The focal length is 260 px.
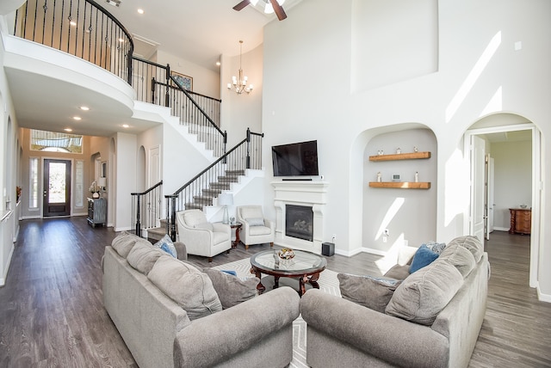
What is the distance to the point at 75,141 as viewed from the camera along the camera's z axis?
36.2 feet

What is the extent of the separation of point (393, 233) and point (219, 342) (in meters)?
4.51

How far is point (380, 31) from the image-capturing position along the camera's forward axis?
4.95m

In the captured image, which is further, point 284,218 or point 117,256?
point 284,218

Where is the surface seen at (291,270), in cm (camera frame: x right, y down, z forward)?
(19, 105, 315)

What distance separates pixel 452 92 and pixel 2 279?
23.1ft

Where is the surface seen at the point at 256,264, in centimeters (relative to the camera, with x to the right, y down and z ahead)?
(-25, 104, 333)

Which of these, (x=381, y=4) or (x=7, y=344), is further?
(x=381, y=4)

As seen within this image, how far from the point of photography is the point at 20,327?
8.40 ft

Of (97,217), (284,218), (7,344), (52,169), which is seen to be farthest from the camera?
(52,169)

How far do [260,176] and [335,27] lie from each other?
3793 mm

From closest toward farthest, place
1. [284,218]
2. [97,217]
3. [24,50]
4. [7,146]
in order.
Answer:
1. [24,50]
2. [7,146]
3. [284,218]
4. [97,217]

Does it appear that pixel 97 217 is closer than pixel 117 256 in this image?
No

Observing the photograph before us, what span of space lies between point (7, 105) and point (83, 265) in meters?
2.74

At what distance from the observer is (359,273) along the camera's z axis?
13.9 feet

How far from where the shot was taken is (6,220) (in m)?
4.04

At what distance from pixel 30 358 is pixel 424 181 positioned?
5544 mm

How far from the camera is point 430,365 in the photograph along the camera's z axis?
1332mm

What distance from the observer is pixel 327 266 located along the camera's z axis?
15.0ft

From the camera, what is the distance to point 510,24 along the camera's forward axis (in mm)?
3506

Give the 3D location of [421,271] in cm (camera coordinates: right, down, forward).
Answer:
(97, 58, 172)

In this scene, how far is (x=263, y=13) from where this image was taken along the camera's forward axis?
6.53m

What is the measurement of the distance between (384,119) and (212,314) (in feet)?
14.3
